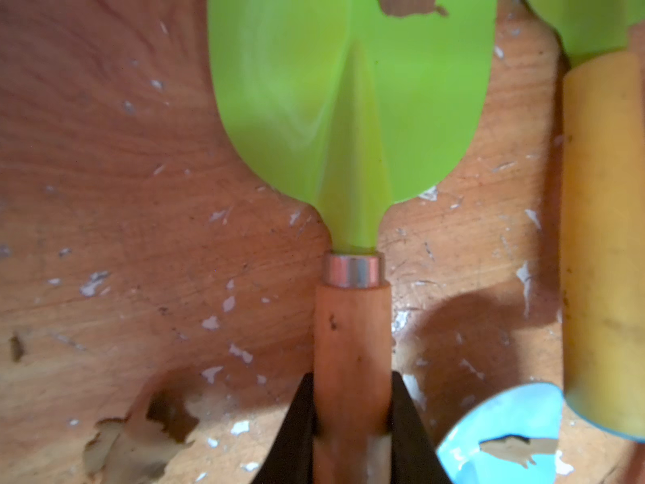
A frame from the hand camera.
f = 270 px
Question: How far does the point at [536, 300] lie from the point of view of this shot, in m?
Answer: Roughly 0.099m.

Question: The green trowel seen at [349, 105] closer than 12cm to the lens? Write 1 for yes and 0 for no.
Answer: 1

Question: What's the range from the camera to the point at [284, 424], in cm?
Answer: Depth: 7.1cm.

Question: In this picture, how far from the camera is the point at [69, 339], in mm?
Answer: 86mm.

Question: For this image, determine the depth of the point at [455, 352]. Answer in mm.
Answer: I'd say 101mm.

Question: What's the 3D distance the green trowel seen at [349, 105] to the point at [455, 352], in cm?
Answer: ~9.1cm

